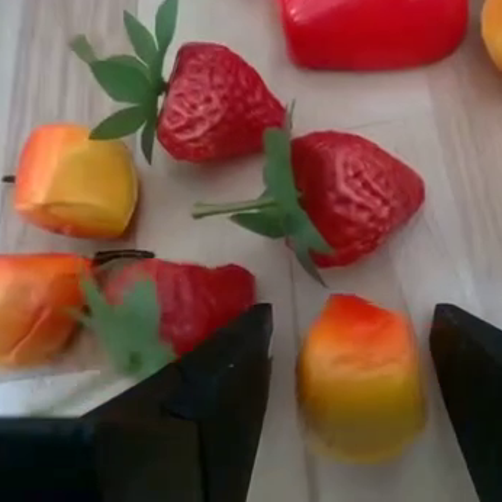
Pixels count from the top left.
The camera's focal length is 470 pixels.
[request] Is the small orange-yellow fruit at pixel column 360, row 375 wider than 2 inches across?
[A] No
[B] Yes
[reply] [A]
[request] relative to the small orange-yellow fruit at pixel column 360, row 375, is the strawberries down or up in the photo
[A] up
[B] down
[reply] [A]
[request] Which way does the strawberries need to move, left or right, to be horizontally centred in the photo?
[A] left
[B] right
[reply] [A]
